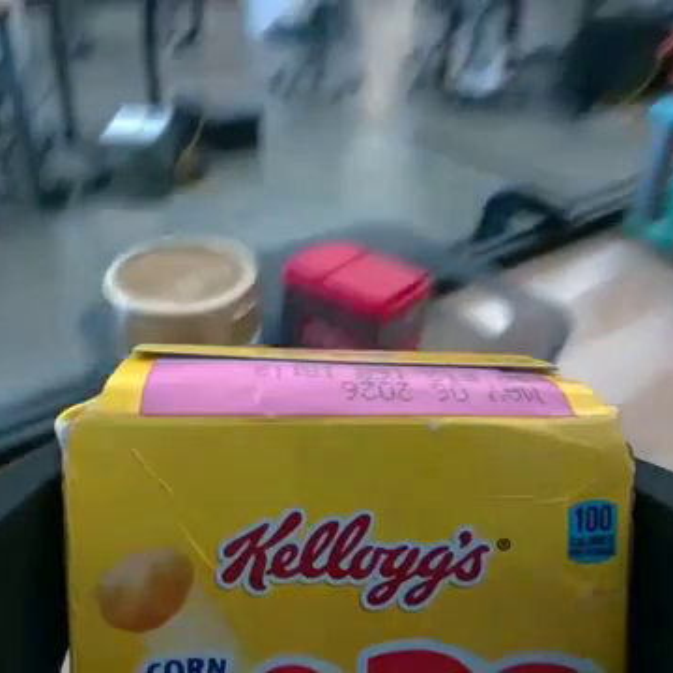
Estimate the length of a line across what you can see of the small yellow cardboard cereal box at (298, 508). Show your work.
Physical span ≈ 7.0 cm
Opposite edges: (66, 508), (630, 508)
Span in pixels = 630 − 66 = 564 px
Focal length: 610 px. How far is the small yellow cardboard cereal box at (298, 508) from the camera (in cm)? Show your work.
Depth = focal length × physical span / span in pixels = 610 × 7.0 / 564 = 7.6 cm
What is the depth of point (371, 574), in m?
0.07
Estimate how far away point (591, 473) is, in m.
0.07
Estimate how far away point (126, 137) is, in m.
3.07
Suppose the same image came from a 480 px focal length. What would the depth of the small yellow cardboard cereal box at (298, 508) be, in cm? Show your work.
Depth = focal length × physical span / span in pixels = 480 × 7.0 / 564 = 6.0 cm
